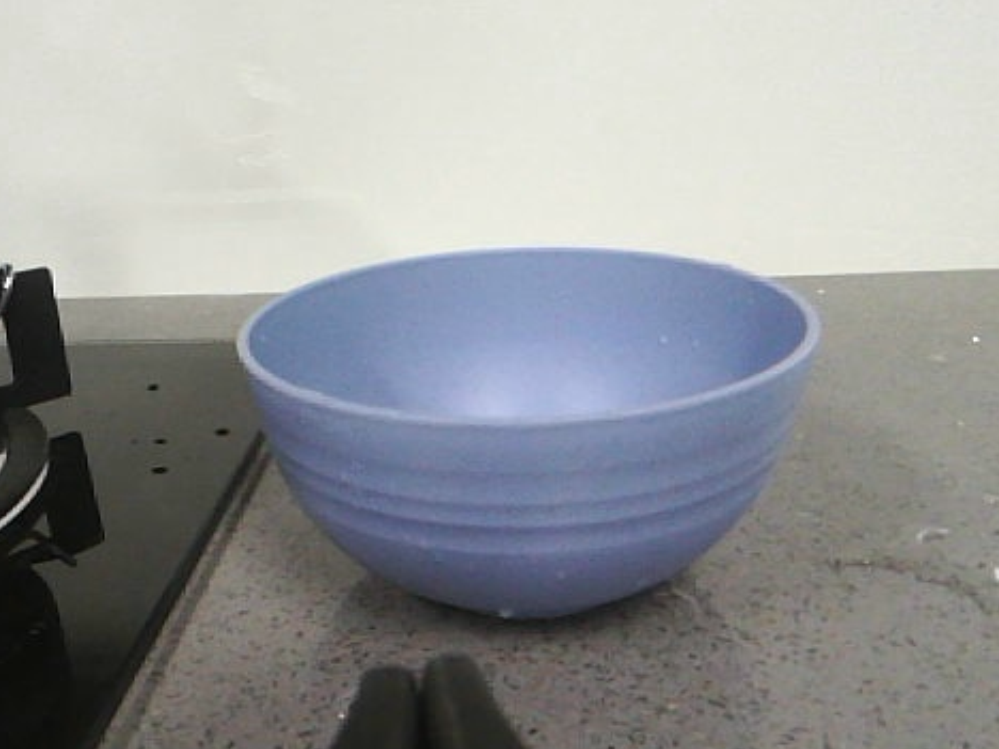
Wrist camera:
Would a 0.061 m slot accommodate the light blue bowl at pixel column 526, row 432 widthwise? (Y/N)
N
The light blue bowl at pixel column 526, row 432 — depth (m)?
Looks like 0.211 m.
